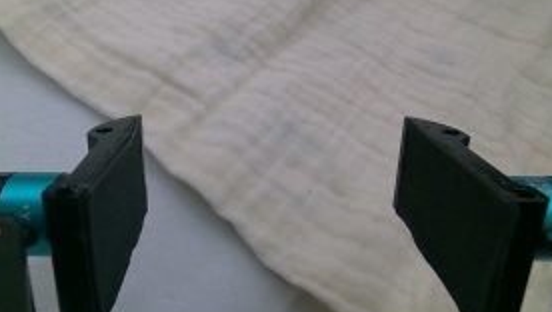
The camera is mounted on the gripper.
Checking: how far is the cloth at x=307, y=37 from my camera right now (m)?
0.199
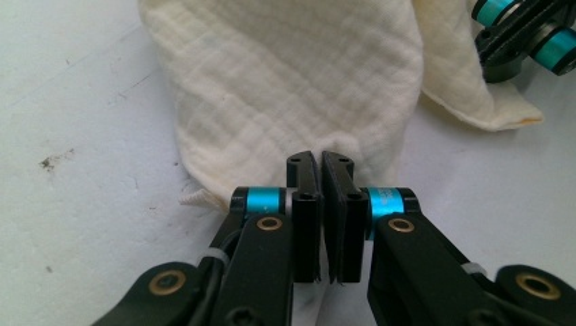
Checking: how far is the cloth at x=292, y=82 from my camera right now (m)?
0.114
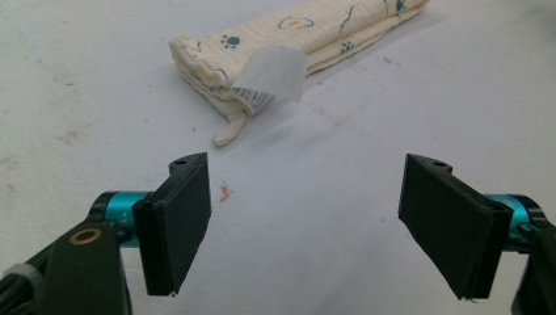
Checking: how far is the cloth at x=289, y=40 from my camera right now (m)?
0.215
